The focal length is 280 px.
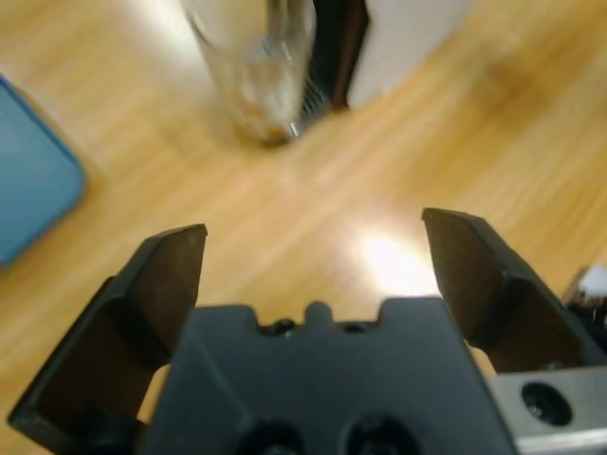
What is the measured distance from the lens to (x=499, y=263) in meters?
0.07

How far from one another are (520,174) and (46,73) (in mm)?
473

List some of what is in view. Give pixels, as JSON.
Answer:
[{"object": "glass", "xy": [251, 62]}]

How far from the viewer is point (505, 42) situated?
1.050 feet

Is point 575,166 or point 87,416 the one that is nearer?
point 87,416

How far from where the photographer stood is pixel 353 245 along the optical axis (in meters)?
0.26

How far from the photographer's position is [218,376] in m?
0.05

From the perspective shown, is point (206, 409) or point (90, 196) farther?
point (90, 196)

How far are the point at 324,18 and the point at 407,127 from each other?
136mm

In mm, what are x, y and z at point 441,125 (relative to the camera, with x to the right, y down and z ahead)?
(137, -125, 292)

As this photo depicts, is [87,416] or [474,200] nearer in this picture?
[87,416]

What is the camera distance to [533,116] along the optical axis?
0.31 meters

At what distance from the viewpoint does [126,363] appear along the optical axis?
0.247ft

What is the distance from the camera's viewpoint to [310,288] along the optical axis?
0.821 feet

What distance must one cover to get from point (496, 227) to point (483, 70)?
0.18 meters

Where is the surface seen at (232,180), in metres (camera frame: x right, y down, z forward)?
(-0.070, -0.059, 0.257)

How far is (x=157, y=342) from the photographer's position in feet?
0.27

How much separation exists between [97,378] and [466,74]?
0.39 meters
